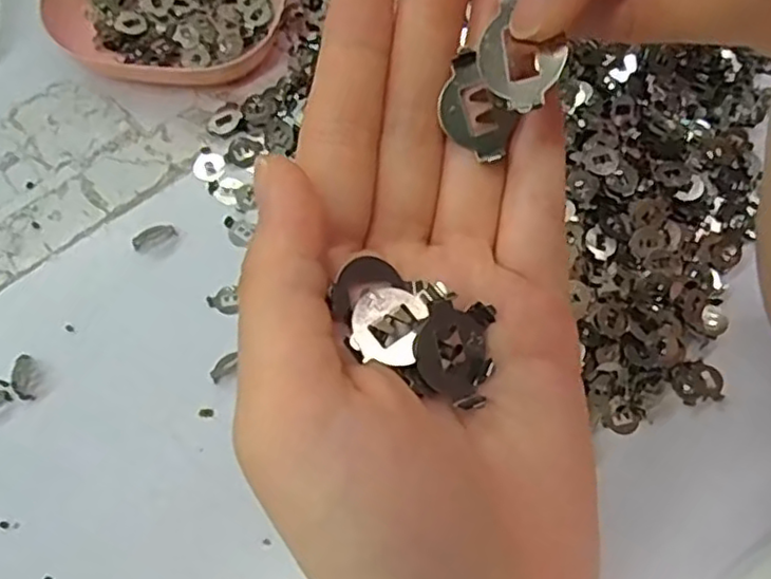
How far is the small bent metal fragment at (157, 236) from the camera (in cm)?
36.7
